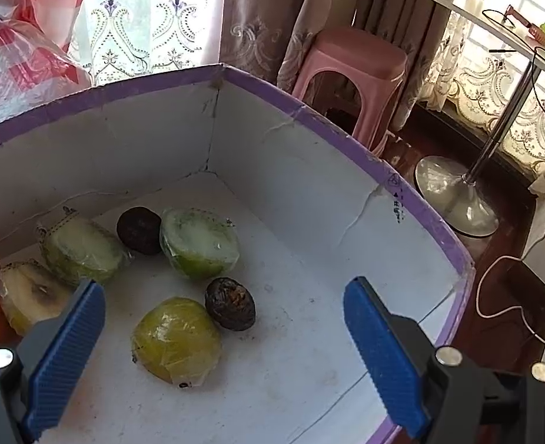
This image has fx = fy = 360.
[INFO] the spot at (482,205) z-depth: 1.356 meters
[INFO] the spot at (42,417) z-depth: 0.059 meters
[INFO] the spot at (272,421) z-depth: 0.217 meters
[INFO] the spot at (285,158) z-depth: 0.280 meters
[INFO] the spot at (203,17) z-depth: 0.987 meters
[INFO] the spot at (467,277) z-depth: 0.180 meters
